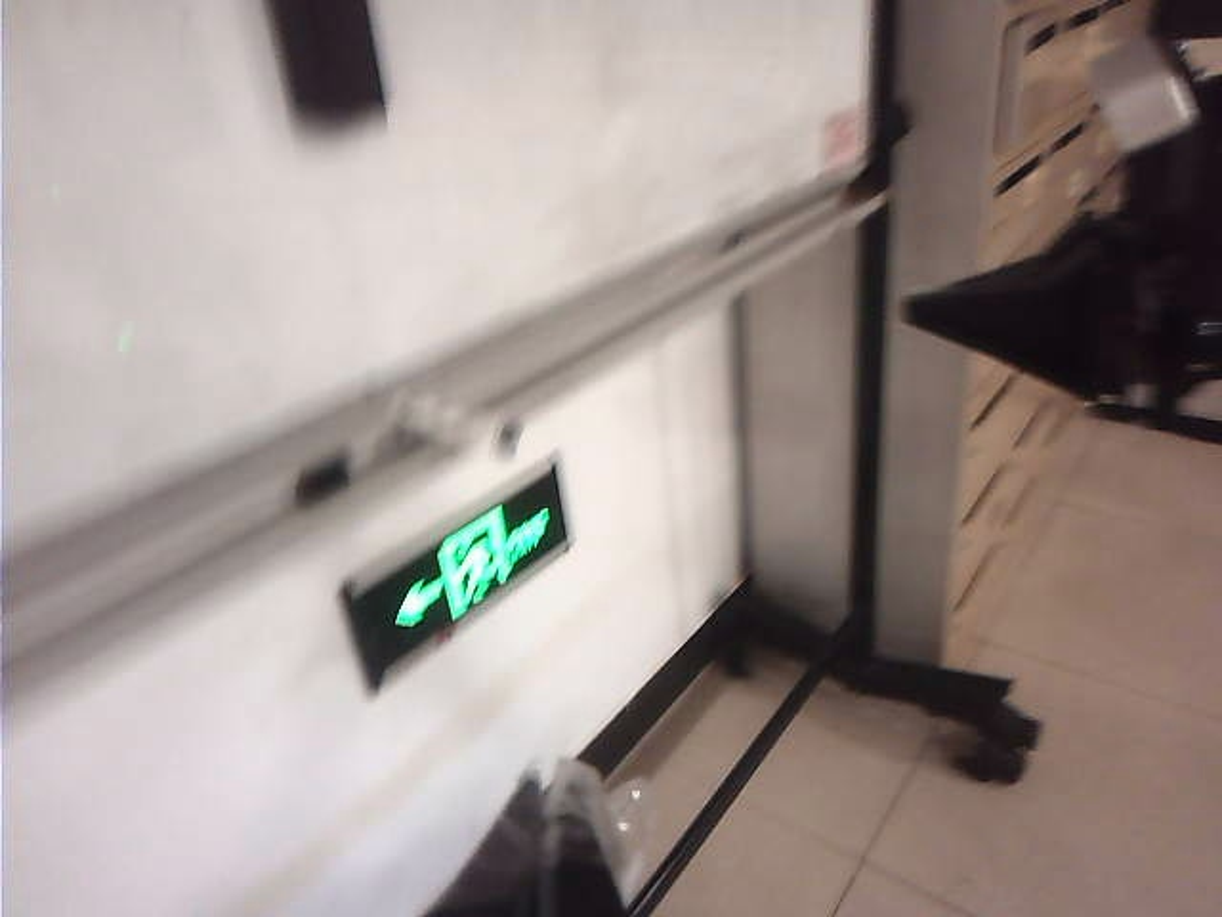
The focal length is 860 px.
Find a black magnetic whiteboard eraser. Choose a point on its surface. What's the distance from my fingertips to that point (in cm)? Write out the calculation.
Where the fingertips would meet: at (542, 808), depth ~ 9.5 cm
Black magnetic whiteboard eraser: at (327, 54), depth ~ 48.1 cm
Forward = object depth - fingertip depth = 48.1 - 9.5 = 38.6 cm
Right of the fingertips ~ -15.6 cm
Down from the fingertips ~ -26.2 cm
Total distance = sqrt(forward**2 + right**2 + down**2) = sqrt(38.6**2 + (-15.6)**2 + (-26.2)**2) = 49.2 cm
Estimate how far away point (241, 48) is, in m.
0.448
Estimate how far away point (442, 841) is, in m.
1.228
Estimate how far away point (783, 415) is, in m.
1.472
